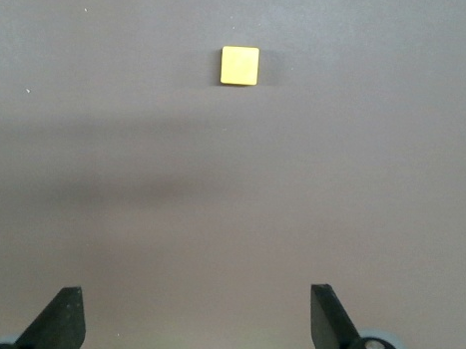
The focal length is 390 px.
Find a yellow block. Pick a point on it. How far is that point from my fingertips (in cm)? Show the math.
Where the fingertips would meet: at (197, 291), depth ≈ 16.4 cm
Yellow block: at (238, 62), depth ≈ 52.3 cm
Forward = object depth - fingertip depth = 52.3 - 16.4 = 35.9 cm
Right of the fingertips ≈ 3.2 cm
Down from the fingertips ≈ -18.0 cm
Straight-line distance = √(forward² + right² + down²) = √(35.9² + 3.2² + (-18.0)²) = 40.3 cm
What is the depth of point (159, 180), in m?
0.610
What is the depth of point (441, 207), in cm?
61.6
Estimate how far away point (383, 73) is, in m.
0.572
